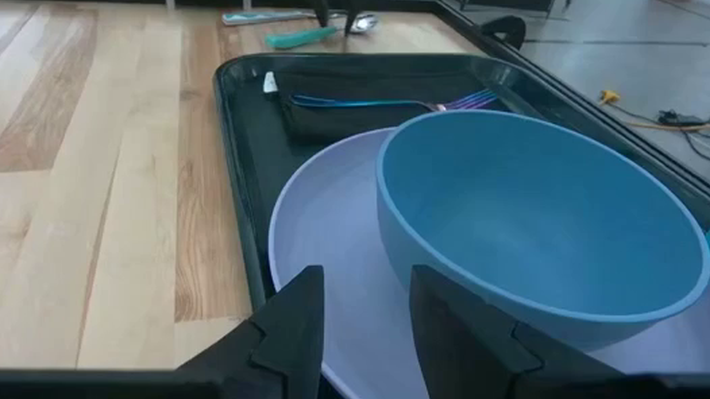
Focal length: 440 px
[request] Distance from the surface at x=703, y=243 to the surface at x=361, y=383, in cm? Digits only.
[reply] 16.7
[request] Which is the closer of the two, the surface at x=87, y=166 or the surface at x=496, y=365?
[reply] surface at x=496, y=365
[request] Check which of the surface at x=703, y=243 and the surface at x=489, y=43 is farther from the camera.
[reply] surface at x=489, y=43
[request] Could you check if the surface at x=556, y=341 is closer to the camera than 11 cm?
[reply] Yep.
